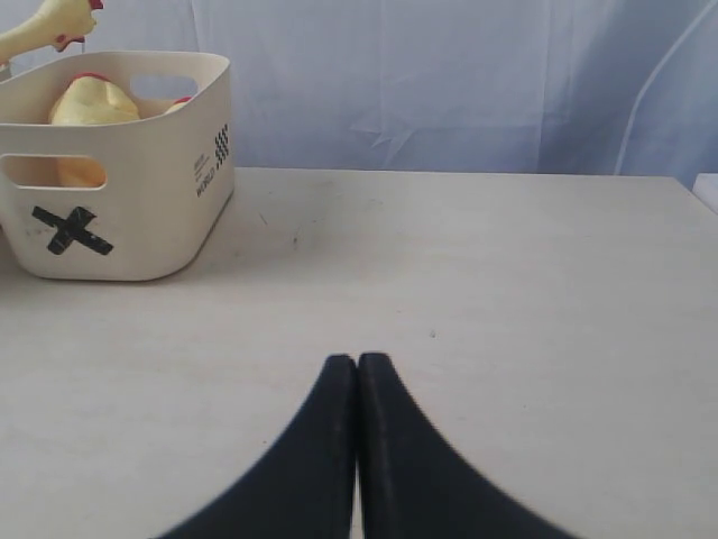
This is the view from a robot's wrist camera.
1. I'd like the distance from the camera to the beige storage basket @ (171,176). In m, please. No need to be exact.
0.44 metres
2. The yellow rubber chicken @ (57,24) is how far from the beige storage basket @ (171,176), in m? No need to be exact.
0.28 metres
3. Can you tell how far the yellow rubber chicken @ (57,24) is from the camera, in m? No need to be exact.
0.58 metres
